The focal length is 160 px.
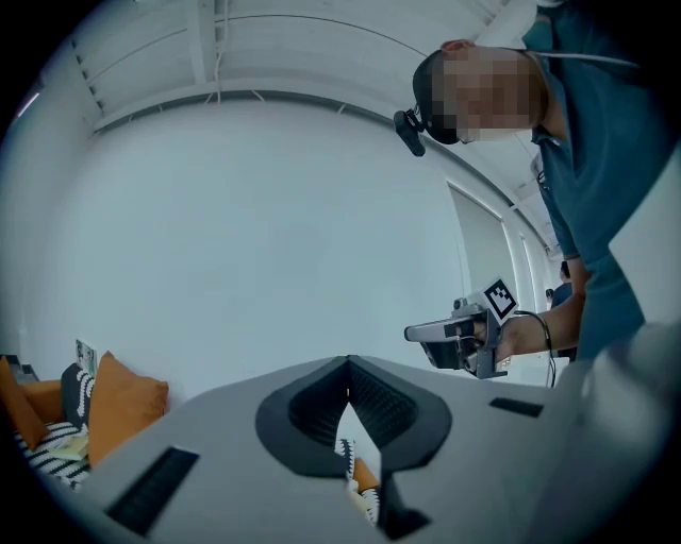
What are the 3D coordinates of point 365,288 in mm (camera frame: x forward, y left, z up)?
(650, -95, -60)

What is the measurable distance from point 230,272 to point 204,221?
10.42 inches

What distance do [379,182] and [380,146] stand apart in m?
0.414

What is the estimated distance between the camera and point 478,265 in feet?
3.776

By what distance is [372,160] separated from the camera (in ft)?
2.874

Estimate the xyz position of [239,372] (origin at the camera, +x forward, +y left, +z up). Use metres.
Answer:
(0.444, 0.351, -0.340)

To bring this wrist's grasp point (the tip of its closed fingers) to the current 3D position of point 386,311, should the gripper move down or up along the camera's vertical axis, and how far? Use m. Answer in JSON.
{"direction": "down", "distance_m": 0.107}

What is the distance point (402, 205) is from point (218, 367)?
1126 millimetres

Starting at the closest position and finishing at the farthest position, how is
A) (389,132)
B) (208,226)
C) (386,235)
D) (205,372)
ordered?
(205,372) → (208,226) → (386,235) → (389,132)

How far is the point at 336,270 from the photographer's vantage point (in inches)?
24.92

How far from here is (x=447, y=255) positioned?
0.848m

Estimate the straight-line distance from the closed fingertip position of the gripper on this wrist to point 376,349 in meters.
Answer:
0.564

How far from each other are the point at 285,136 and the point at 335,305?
100.0 centimetres

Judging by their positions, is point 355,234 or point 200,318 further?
point 355,234

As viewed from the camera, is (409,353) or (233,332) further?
(409,353)

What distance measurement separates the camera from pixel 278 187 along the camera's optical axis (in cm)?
65.3

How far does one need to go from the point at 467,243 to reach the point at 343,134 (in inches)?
51.22

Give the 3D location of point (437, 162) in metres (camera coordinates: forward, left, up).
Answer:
(1.157, -0.870, 1.022)

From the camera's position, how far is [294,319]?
0.544 metres

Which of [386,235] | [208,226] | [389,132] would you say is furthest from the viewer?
[389,132]

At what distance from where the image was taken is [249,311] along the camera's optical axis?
50.7 centimetres

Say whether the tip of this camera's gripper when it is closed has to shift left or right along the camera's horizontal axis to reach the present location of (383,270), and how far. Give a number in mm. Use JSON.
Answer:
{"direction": "right", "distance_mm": 175}

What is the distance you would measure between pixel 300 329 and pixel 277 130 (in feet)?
3.725

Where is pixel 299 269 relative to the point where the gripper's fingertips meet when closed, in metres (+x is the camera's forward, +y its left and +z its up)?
(0.483, 0.169, 0.070)

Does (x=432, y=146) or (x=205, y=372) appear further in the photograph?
(x=432, y=146)

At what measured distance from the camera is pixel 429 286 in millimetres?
750

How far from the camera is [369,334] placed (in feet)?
1.994
